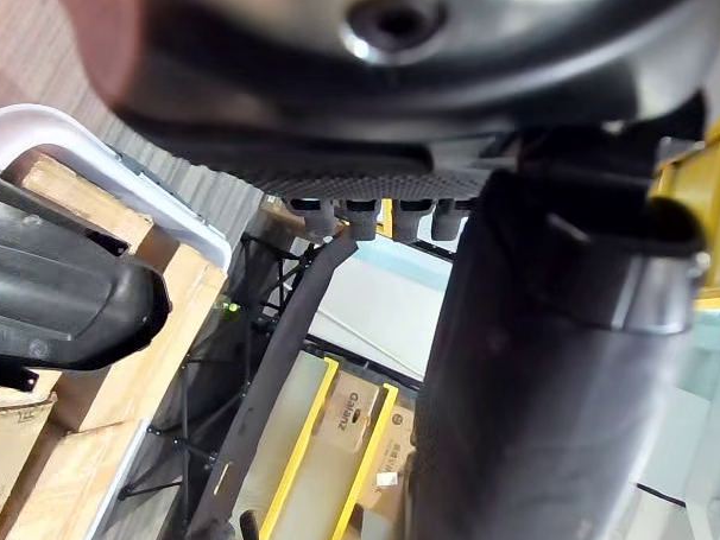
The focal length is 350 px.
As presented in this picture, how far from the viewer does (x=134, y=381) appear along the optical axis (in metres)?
0.508

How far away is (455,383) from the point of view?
2.31 inches

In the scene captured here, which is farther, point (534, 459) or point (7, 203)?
point (7, 203)

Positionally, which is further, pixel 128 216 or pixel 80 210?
pixel 128 216

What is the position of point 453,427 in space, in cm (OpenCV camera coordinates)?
(1.6, 2.7, 5.9)

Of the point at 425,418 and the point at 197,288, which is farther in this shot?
the point at 197,288

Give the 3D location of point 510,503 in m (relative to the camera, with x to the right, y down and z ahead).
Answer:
(0.023, 0.036, 0.053)

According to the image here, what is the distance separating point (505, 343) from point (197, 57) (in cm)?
5.4

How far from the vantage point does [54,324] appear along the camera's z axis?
343 millimetres

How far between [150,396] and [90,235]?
320mm

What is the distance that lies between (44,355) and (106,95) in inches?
15.77

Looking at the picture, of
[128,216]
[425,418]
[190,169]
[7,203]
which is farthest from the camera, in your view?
[190,169]

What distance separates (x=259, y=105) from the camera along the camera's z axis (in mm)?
49

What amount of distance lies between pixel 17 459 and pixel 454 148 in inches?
21.38

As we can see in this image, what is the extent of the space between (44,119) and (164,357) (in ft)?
1.173

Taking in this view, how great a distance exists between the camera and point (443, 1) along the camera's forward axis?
0.130 ft

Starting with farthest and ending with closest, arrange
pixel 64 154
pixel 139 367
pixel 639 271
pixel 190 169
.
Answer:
1. pixel 190 169
2. pixel 139 367
3. pixel 64 154
4. pixel 639 271

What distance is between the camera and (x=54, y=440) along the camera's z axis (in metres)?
0.424

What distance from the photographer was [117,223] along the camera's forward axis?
1.252 feet

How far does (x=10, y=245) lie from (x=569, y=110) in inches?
15.22

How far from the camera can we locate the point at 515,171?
0.052m

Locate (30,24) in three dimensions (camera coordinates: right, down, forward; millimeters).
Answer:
(-634, -474, 730)

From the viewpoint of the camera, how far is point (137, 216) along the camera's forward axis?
0.406m
